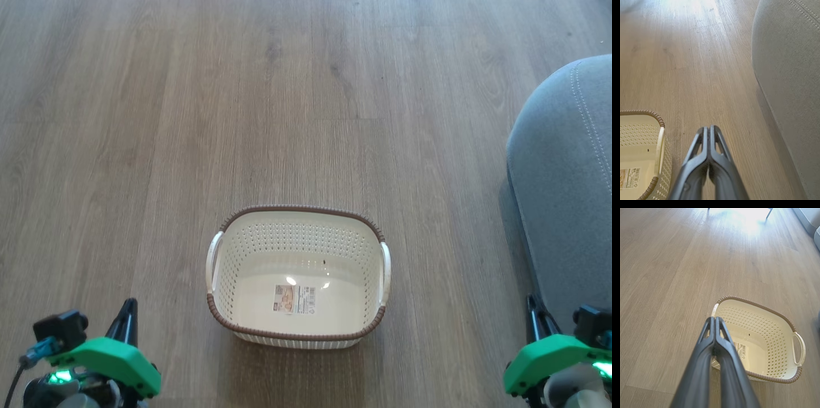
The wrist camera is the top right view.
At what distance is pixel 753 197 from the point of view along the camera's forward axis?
1.435ft

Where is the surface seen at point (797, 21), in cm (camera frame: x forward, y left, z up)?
(30.5, -12.5, 12.7)

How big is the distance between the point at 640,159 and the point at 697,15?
0.853m

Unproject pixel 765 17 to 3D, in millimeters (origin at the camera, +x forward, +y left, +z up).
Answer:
(400, -97, 176)

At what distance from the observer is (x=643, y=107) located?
0.655 m

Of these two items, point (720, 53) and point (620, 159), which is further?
point (720, 53)

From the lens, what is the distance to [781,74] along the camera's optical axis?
356mm

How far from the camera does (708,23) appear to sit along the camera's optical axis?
97.9 cm

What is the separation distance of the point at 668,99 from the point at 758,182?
0.410 m

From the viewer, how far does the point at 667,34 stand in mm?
953

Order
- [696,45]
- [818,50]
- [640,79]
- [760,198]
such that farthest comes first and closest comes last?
[696,45], [640,79], [760,198], [818,50]

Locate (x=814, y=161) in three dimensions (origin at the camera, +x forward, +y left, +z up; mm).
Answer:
(288, -144, -95)

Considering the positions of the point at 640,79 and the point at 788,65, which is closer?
the point at 788,65

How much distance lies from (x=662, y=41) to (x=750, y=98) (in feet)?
1.893

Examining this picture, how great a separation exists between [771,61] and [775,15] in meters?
0.089

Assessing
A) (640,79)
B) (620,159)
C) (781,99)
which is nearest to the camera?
(781,99)

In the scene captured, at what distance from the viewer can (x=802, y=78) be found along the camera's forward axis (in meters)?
0.293

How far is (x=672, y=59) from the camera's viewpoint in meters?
0.815

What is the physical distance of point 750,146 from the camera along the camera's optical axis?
519 mm

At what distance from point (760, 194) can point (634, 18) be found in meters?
1.199

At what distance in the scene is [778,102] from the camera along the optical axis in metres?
0.392

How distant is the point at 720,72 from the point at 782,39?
0.404 m

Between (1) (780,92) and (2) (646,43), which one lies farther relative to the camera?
(2) (646,43)
